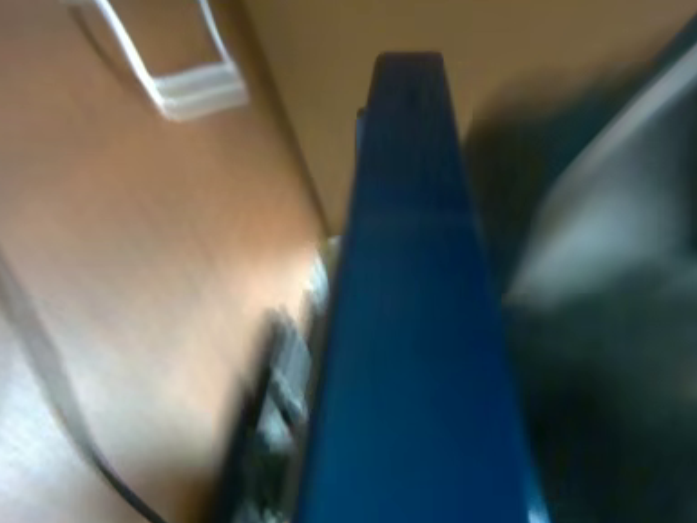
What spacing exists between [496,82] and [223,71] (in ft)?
1.250

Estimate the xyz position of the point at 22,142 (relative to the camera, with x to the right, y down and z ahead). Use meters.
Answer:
(-0.185, -0.068, 0.359)

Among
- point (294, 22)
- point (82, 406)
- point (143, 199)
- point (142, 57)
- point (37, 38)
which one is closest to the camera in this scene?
point (82, 406)

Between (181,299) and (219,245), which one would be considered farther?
(219,245)

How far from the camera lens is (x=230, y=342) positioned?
53.6cm

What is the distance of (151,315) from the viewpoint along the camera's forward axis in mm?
435

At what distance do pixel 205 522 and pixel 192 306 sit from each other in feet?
0.537

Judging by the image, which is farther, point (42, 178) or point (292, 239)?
point (292, 239)

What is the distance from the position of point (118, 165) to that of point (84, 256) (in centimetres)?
8.9

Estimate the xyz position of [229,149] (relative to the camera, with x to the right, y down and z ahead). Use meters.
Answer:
(-0.124, -0.118, 0.641)

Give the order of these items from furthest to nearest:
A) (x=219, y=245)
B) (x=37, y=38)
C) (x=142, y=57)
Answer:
(x=219, y=245) → (x=142, y=57) → (x=37, y=38)

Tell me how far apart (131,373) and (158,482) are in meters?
0.073

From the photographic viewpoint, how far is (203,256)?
529 mm

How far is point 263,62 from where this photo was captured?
0.839 m

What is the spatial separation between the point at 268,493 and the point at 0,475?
0.705 feet

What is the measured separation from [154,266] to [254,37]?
18.94 inches

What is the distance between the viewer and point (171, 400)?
0.429 meters

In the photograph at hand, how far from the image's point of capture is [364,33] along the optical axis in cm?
82.2

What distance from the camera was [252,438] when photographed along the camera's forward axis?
0.526 meters

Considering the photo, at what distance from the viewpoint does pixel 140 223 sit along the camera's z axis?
1.484ft

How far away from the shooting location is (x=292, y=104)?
88.5 cm

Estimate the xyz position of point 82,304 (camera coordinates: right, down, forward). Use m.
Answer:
(-0.159, 0.026, 0.372)

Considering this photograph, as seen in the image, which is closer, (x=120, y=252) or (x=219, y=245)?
(x=120, y=252)
